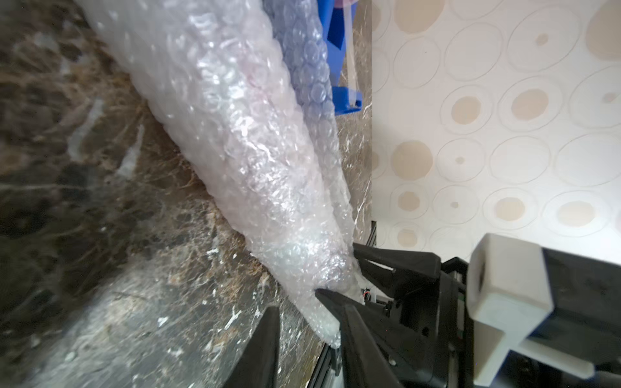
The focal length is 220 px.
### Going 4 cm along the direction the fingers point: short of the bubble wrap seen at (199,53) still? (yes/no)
No.

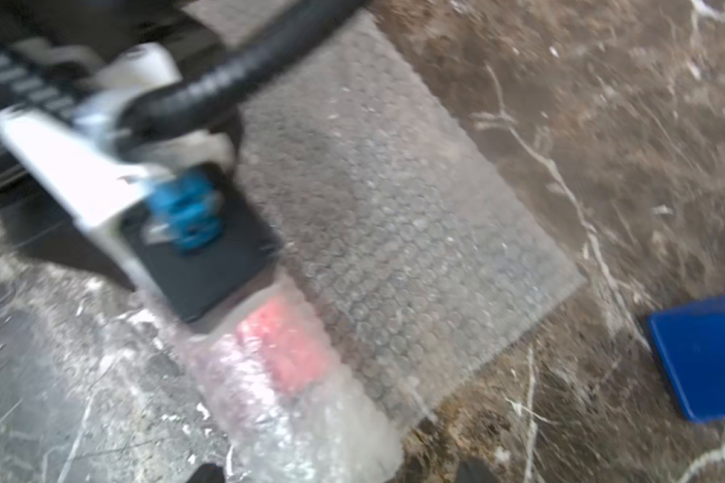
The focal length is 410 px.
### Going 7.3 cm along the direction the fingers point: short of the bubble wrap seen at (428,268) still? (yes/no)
Yes.

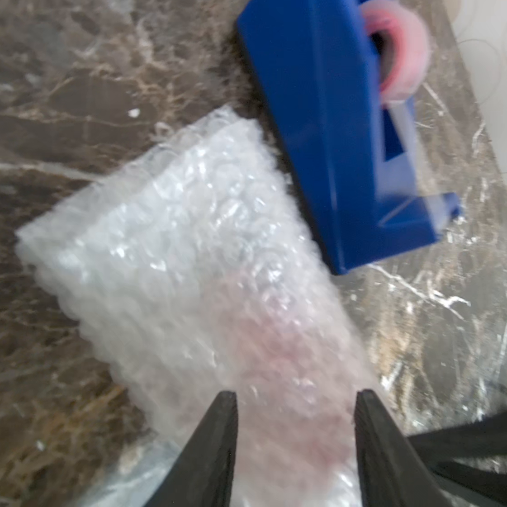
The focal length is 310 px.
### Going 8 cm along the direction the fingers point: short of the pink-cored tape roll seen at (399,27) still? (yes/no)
Yes.

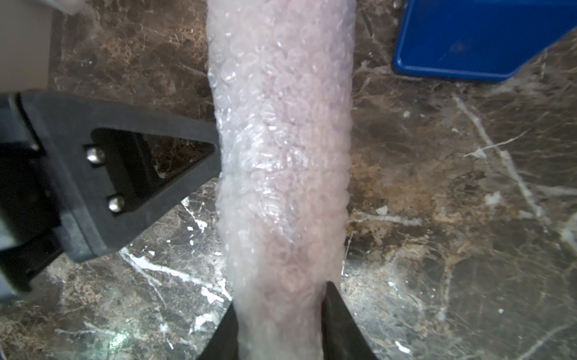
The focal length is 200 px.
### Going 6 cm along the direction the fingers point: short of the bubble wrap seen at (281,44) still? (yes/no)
No.

